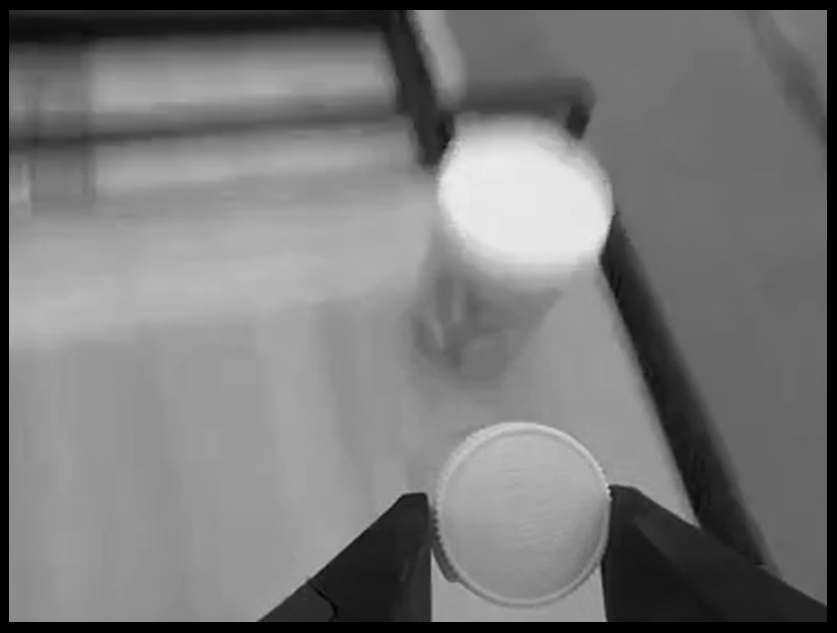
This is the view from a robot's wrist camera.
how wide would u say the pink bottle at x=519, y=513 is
Edge to edge, the pink bottle at x=519, y=513 spans 2.5 cm.
